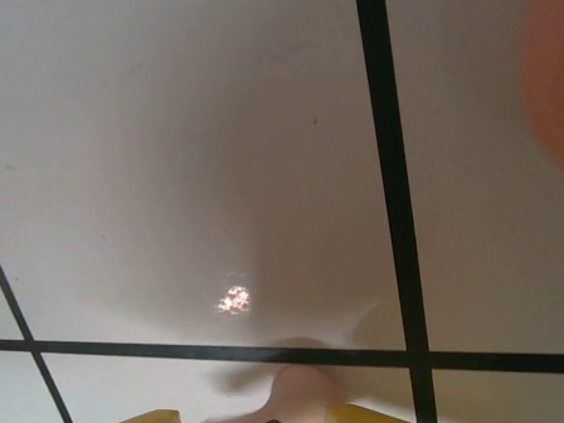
- Depth to pixel (x=62, y=195), please.
- Approx. 4.1 in
- Work out which of pixel (x=166, y=374) and pixel (x=496, y=402) is closer to the camera.
- Pixel (x=496, y=402)
- Find the depth of pixel (x=446, y=44).
- Approx. 2.8 in
- Measure how far pixel (x=166, y=374) and pixel (x=446, y=44) are from each other.
- Approx. 3.5 in
